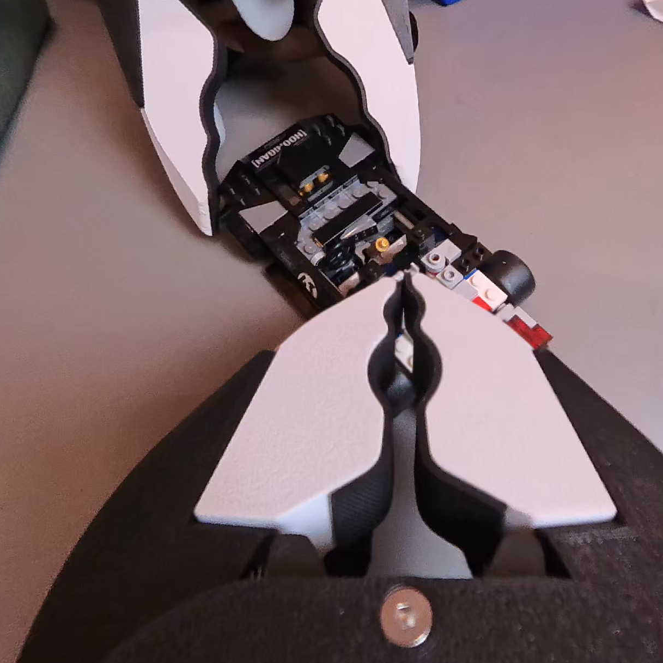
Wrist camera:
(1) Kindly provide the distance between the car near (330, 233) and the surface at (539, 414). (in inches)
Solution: 4.9 in
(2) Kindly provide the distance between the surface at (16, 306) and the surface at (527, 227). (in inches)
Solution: 9.7 in
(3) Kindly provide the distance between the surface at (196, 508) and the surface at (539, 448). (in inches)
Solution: 2.1 in
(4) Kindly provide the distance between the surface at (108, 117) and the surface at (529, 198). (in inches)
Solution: 9.7 in
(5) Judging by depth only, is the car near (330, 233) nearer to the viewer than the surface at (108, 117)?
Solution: yes
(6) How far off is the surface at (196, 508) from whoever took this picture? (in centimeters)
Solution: 7.1 cm
